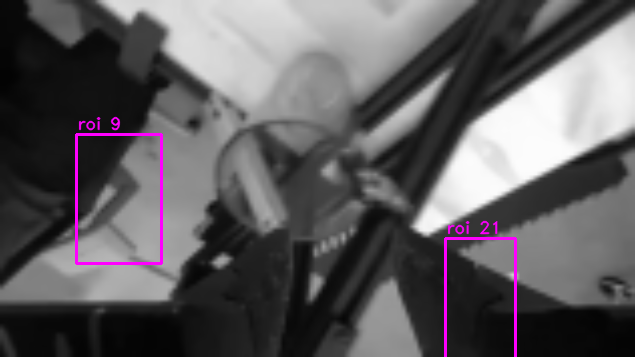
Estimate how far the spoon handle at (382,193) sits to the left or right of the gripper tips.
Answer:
right 22 mm
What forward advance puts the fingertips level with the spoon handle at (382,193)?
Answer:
48 mm
